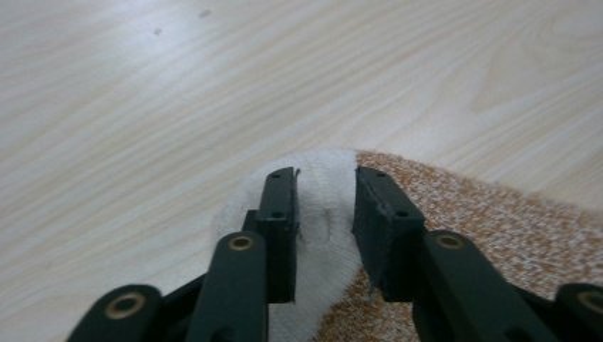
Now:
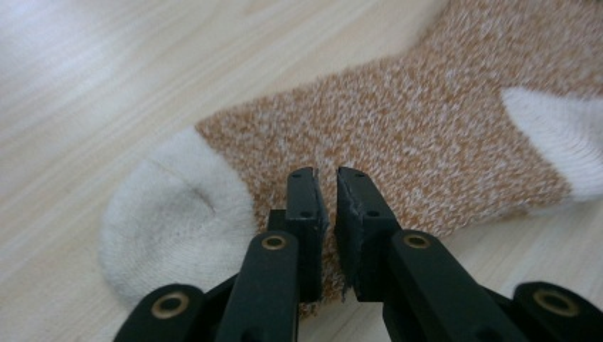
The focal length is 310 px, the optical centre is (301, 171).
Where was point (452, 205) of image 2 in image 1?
out of view
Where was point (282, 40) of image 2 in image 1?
[520, 155]
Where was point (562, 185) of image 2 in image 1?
out of view
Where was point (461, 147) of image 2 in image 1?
out of view
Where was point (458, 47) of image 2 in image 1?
out of view
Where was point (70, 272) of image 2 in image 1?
out of view
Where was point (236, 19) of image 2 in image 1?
[465, 115]
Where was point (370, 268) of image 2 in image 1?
on the gripper
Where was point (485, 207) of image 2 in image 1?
out of view
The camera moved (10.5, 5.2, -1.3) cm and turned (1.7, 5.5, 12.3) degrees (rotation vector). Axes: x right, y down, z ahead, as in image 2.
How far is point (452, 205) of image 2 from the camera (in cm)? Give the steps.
Match in image 1: out of view, so can't triangulate
Depth by eye: about 12.2 cm
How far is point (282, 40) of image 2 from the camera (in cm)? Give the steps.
Match in image 1: (520, 155)
Lens distortion: small
Corrected for the turn = (520, 155) rotated by (-1.7, -5.5, -12.3) degrees = (471, 124)
Parallax in x = 471 - 282 = 189 px
Pixels from centre = 471 - 301 = 170 px
Depth = (focal length * move right - pixels from centre * move ahead) / parallax = (310 * 10.5 - 170 * (-1.3)) / 189 = (3255 - (-221)) / 189 = 3476 / 189 = 18.4 cm
